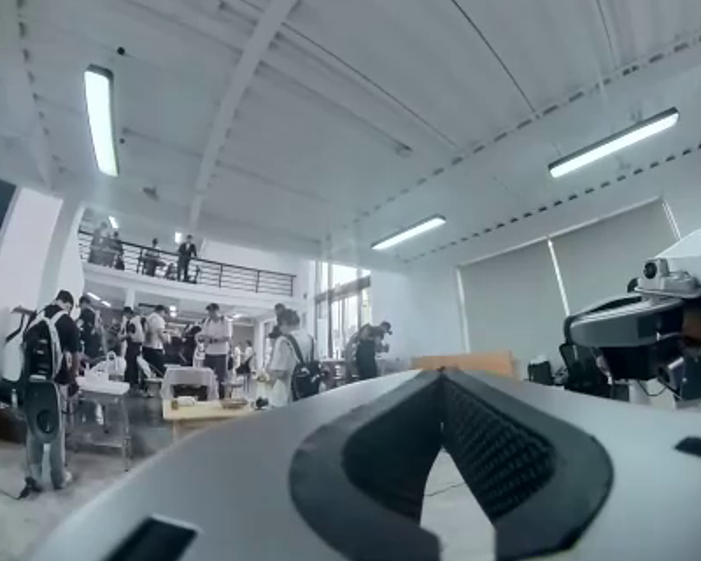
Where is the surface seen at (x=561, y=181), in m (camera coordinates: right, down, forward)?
(2.411, -1.122, 2.277)

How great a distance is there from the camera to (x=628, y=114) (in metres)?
1.134

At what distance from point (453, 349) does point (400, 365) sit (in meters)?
1.316

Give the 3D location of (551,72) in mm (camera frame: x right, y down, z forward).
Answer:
(1240, -1372, 1066)

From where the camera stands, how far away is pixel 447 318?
4.444 m

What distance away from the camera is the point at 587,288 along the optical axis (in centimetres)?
263.5

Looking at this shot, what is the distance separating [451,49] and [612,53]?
45.01 inches

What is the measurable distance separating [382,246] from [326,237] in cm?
110.6

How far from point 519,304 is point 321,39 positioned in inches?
157.40

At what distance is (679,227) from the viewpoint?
1540 mm

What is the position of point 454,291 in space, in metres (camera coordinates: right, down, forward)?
(1.768, 0.234, 4.352)

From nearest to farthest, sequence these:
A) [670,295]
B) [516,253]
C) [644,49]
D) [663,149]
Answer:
[670,295], [644,49], [663,149], [516,253]

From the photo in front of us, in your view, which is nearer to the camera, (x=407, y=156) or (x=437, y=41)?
(x=437, y=41)

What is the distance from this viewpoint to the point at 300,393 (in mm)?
2140

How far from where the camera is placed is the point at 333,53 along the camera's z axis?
126.5 centimetres

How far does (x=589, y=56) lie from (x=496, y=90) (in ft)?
2.297

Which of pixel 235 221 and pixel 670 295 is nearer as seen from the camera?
pixel 670 295

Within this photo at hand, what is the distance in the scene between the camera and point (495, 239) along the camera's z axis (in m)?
3.729

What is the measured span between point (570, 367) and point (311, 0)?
13.147 feet

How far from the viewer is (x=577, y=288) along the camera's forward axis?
2.758m

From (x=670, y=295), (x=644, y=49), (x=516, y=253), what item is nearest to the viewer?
(x=670, y=295)

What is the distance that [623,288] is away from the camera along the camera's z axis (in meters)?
2.239
